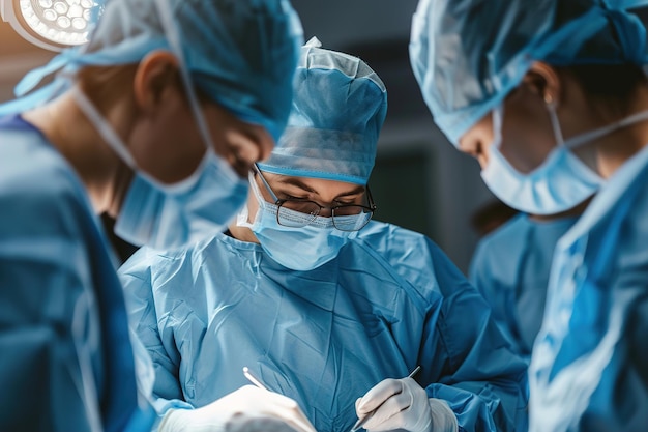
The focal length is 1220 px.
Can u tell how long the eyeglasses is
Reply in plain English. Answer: Measured along its longest side, the eyeglasses is about 0.13 m.
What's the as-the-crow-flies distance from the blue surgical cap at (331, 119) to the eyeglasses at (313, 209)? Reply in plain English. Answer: The direct distance between the blue surgical cap at (331, 119) and the eyeglasses at (313, 209) works out to 0.12 m.
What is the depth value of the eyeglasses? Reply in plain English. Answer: The estimated depth of the eyeglasses from the camera is 1.61 m.
